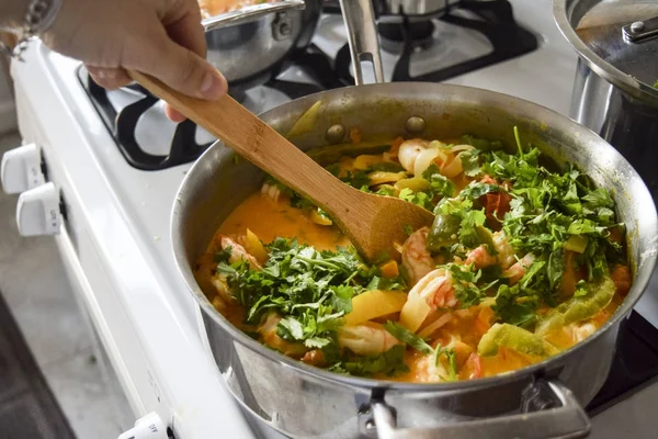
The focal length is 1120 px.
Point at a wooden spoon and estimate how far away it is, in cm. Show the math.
Location: (301, 172)
Edge pixels: (132, 71), (406, 238)
Apparent size = sqrt((406 - 132)**2 + (238 - 71)**2) = 321 px
Real size ~ 21.3 cm
Distance from the camera = focal length * real size / apparent size = 1120 * 21.3 / 321 = 74.3 cm
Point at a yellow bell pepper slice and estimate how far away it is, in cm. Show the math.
Location: (375, 305)
Edge pixels: (345, 316), (406, 294)
Apparent size = sqrt((406 - 345)**2 + (316 - 294)**2) = 65 px
Real size ~ 4.1 cm
Distance from the camera = focal length * real size / apparent size = 1120 * 4.1 / 65 = 70.6 cm
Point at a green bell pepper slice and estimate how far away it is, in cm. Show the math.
Location: (578, 306)
Edge pixels: (535, 333), (614, 285)
Apparent size = sqrt((614 - 535)**2 + (333 - 285)**2) = 92 px
Real size ~ 5.9 cm
Distance from the camera = focal length * real size / apparent size = 1120 * 5.9 / 92 = 71.8 cm
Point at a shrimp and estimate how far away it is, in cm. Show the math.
Location: (366, 338)
Edge pixels: (338, 336), (400, 342)
Apparent size = sqrt((400 - 338)**2 + (342 - 336)**2) = 62 px
Real size ~ 3.9 cm
Distance from the camera = focal length * real size / apparent size = 1120 * 3.9 / 62 = 70.5 cm
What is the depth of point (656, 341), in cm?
73.2
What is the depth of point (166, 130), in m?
0.94
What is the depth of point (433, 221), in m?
0.77
